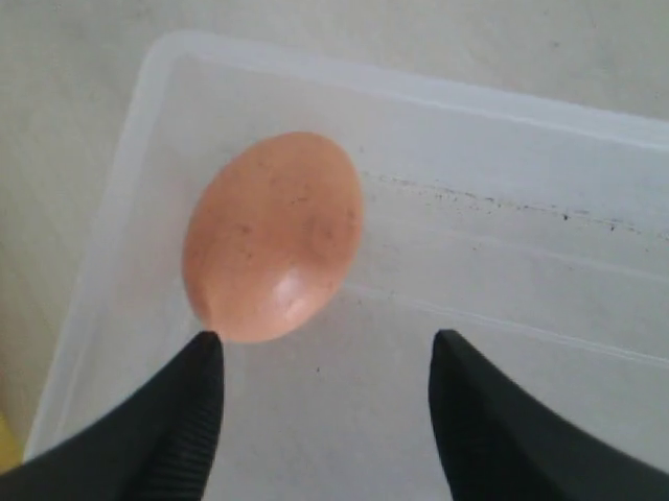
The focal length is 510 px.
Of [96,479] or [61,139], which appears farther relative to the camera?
[61,139]

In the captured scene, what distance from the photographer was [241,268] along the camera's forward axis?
0.394 feet

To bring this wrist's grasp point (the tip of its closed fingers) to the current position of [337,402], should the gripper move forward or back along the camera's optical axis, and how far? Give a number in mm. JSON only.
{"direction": "forward", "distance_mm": 34}

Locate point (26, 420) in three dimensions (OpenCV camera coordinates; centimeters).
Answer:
(-9.1, 5.7, 15.5)

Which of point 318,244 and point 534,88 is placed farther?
point 534,88

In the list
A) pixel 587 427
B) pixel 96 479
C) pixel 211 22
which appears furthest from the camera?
pixel 211 22

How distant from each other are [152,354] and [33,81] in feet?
0.33

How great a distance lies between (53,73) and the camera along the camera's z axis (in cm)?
17.5

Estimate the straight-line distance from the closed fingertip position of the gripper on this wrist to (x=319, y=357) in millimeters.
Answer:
38

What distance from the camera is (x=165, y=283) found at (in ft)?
0.53

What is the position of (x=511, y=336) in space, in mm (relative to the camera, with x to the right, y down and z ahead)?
(54, 33, 157)

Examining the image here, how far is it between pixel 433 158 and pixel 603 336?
74 millimetres

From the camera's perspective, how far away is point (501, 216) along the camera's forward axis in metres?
0.16

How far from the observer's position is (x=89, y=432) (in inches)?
3.04

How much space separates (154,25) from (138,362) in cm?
11.2

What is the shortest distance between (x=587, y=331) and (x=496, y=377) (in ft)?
0.26

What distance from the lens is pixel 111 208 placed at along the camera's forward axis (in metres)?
0.17

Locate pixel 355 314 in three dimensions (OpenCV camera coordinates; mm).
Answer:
(7, 27, 159)

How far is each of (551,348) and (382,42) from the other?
11.2 centimetres

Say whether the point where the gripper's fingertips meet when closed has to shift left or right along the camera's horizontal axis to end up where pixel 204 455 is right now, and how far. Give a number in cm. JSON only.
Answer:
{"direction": "left", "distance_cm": 2.4}

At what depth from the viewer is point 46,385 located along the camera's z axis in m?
0.16

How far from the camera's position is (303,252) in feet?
0.39

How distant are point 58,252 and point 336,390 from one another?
9.8cm

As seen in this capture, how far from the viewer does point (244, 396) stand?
0.15 metres

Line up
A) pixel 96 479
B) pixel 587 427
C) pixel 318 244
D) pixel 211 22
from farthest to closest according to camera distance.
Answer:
pixel 211 22 > pixel 587 427 > pixel 318 244 > pixel 96 479

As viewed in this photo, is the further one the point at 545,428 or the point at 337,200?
the point at 337,200

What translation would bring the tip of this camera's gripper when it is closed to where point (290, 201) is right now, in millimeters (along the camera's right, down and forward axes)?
(-10, -38, 1)
